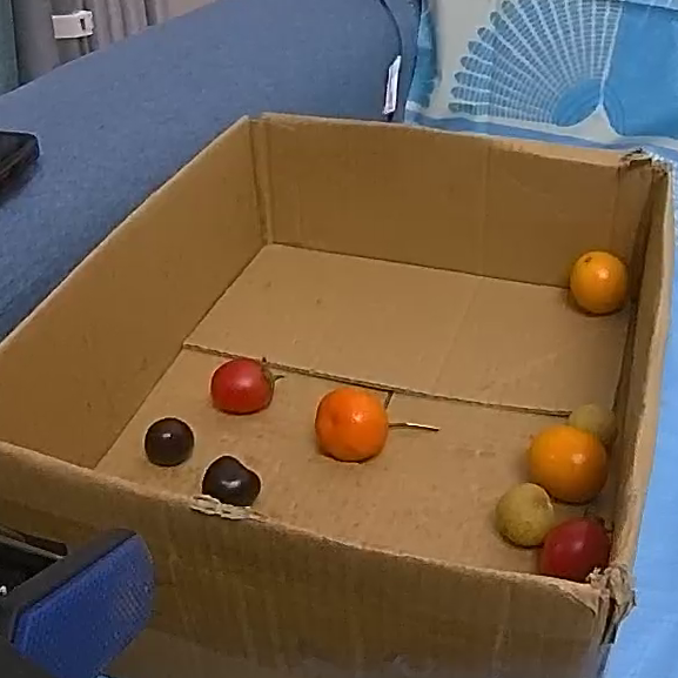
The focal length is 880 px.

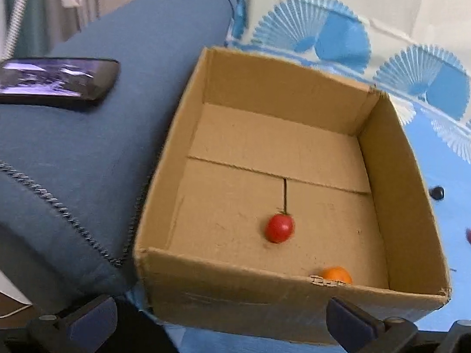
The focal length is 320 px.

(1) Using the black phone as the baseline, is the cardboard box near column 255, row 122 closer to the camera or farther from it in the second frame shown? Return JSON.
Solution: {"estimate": "farther"}
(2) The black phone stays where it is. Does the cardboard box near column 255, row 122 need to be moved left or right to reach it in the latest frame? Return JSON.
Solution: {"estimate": "left"}
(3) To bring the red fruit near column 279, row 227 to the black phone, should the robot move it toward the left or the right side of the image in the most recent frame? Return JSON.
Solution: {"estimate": "left"}
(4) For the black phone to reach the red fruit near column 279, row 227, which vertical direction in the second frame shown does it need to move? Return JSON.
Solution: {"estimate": "down"}
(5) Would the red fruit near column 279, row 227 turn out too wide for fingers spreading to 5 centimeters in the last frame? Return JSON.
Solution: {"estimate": false}
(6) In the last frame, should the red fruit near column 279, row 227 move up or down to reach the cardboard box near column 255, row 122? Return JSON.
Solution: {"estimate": "up"}
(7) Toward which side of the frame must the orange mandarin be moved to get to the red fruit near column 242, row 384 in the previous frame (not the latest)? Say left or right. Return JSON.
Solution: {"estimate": "left"}
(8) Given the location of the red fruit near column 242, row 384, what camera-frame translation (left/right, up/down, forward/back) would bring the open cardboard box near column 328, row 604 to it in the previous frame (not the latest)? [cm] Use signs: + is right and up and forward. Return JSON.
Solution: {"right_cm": -6.8, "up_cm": 6.5, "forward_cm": 17.9}
